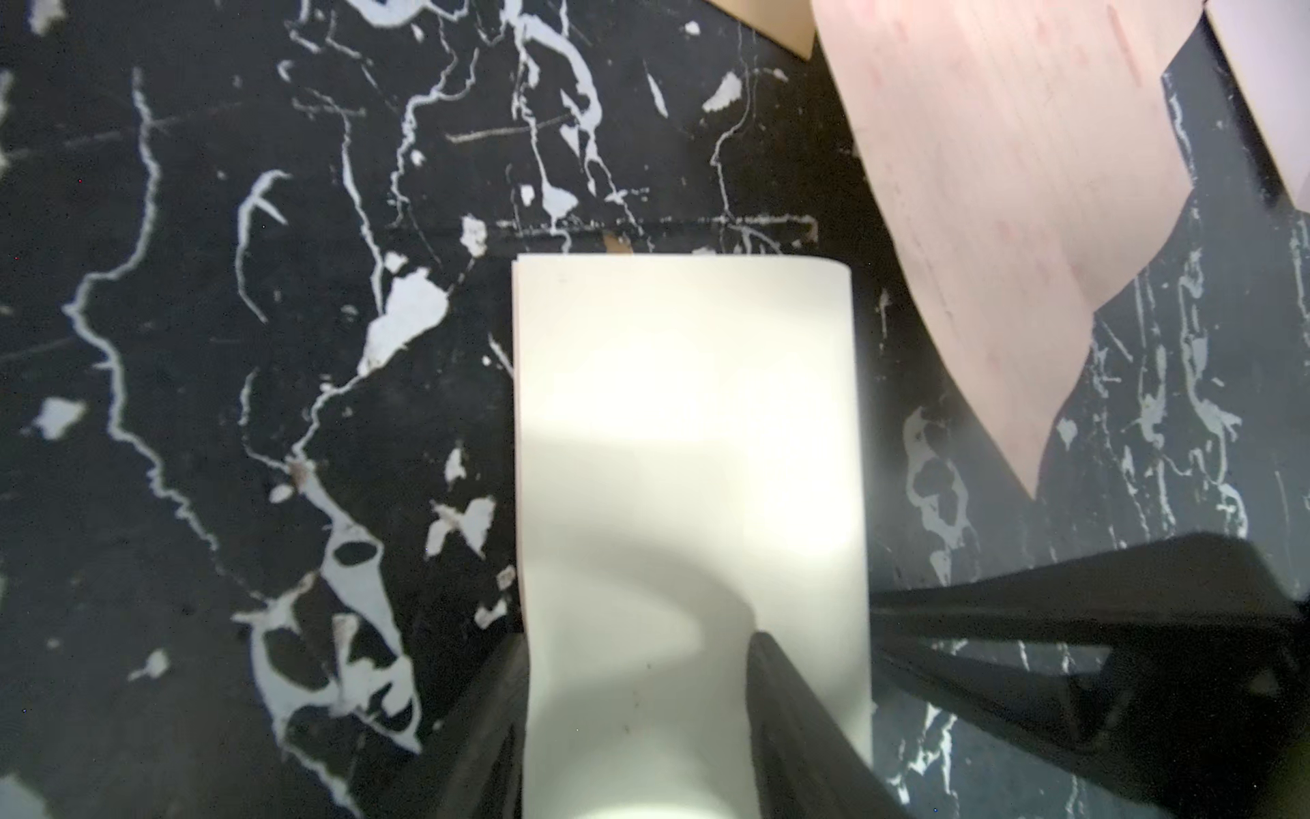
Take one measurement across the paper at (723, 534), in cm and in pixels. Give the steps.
Physical size ≈ 8.0 cm
Endpoints: (518, 539), (863, 531)
Apparent size = √((863 - 518)² + (539 - 531)²) = 345 px
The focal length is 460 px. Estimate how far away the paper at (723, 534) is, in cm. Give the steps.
Depth = focal length · physical size / apparent size = 460 · 8.0 / 345 = 10.7 cm
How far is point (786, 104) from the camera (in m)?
0.130
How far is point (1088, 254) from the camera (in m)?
0.174
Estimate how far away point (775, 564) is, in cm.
10.4
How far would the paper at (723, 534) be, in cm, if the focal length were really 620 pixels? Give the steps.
Depth = focal length · physical size / apparent size = 620 · 8.0 / 345 = 14.4 cm
